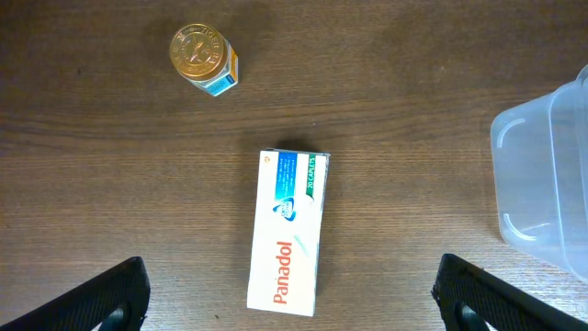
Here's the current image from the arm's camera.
[request] If I'm the end effector, what's the offset to the gold lid from my fingertips? No need to be exact.
[reply] For the tool tip to get to the gold lid, move it 7 cm left, 6 cm up and 15 cm forward.
[request] Can you confirm the jaws are lined up with the white-and-blue Panadol box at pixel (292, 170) to within 1 cm?
[reply] nope
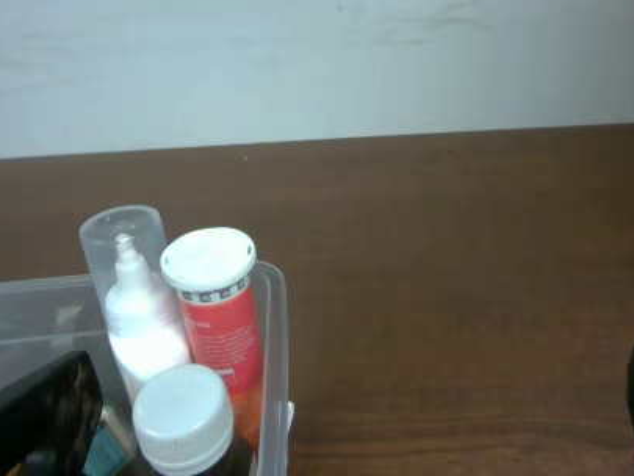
[request] If I'm the end effector, what's the offset to the white cap at pixel (182, 411) from my fingertips? No need to be exact.
[reply] For the tool tip to get to the white cap at pixel (182, 411), move it 5 cm left, 6 cm down and 4 cm forward.
[request] Can you confirm the jaws are lined up with the white bottle to within 5 cm?
[reply] nope
